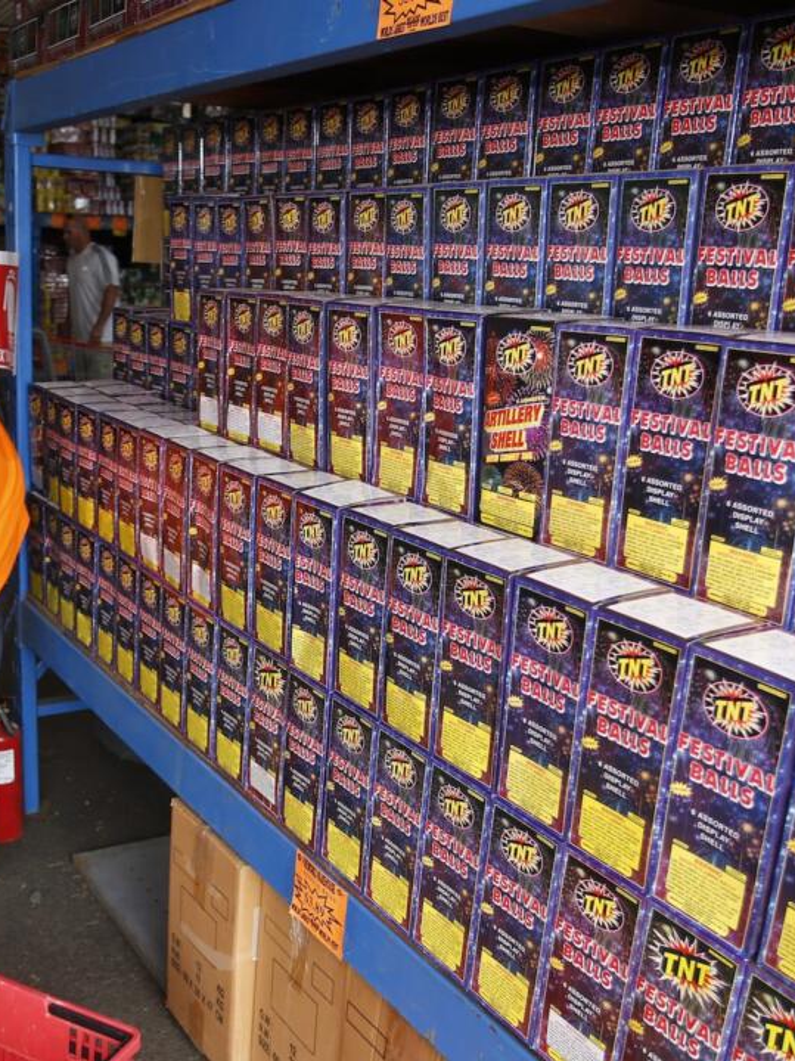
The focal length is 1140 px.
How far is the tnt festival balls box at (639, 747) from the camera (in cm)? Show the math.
Edge pixels: (683, 594), (578, 850)
Real span ≈ 30.9 cm
Span in pixels = sqrt((683 - 578)^2 + (850 - 594)^2) = 277 px
Distance = focal length * real span / span in pixels = 1140 * 30.9 / 277 = 127.2 cm
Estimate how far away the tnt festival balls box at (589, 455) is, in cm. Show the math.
Edge pixels: (600, 321), (570, 551)
Real span ≈ 29.6 cm
Span in pixels = sqrt((600 - 570)^2 + (551 - 321)^2) = 232 px
Distance = focal length * real span / span in pixels = 1140 * 29.6 / 232 = 145.4 cm
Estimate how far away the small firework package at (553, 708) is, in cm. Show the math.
Edge pixels: (600, 563), (502, 797)
Real span ≈ 30.8 cm
Span in pixels = sqrt((600 - 502)^2 + (797 - 563)^2) = 254 px
Distance = focal length * real span / span in pixels = 1140 * 30.8 / 254 = 138.2 cm
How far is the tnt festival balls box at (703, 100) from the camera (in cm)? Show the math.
Edge pixels: (707, 32), (693, 168)
Real span ≈ 17.2 cm
Span in pixels = sqrt((707 - 693)^2 + (168 - 32)^2) = 137 px
Distance = focal length * real span / span in pixels = 1140 * 17.2 / 137 = 143.1 cm
